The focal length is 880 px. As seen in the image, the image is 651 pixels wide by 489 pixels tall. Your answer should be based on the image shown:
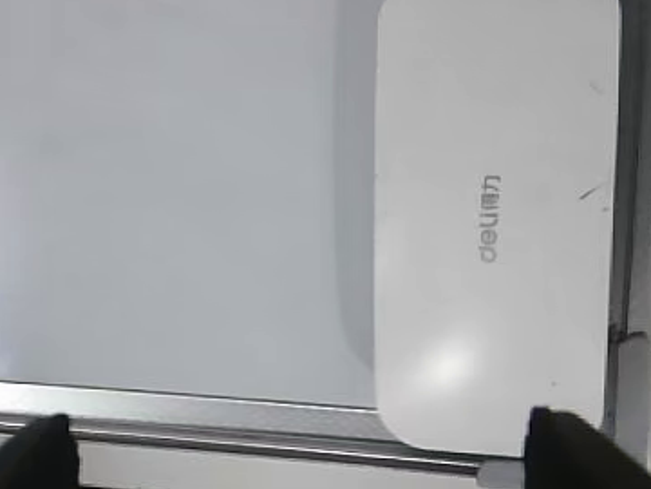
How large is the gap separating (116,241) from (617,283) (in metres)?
0.16

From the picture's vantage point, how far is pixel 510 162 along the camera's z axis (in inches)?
9.27

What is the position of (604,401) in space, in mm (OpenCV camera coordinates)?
(83, 47, 265)

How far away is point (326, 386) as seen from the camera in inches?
11.21

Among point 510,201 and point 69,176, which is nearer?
point 510,201

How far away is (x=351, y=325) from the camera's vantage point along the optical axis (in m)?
0.28

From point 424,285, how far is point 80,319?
12.3 centimetres

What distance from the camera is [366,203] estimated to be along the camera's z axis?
27.5 centimetres

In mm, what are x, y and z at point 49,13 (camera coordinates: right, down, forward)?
(-88, -73, 285)

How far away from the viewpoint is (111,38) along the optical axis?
0.28 metres

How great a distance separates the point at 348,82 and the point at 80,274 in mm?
109

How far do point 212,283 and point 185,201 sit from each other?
28 millimetres

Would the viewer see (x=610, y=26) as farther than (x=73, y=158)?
No

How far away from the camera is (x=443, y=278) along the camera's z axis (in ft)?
0.79

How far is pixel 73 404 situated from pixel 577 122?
0.19 metres

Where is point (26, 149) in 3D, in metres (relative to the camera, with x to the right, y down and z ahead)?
(-0.098, -0.031, 0.292)

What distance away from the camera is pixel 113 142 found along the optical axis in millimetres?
287

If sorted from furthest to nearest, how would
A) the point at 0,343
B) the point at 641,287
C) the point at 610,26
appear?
the point at 0,343 > the point at 641,287 > the point at 610,26

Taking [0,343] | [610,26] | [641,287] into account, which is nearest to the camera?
[610,26]

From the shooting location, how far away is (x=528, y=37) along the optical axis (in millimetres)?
235

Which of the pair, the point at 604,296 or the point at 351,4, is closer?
the point at 604,296

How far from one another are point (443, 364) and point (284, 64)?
10.3 cm

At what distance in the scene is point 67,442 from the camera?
113mm
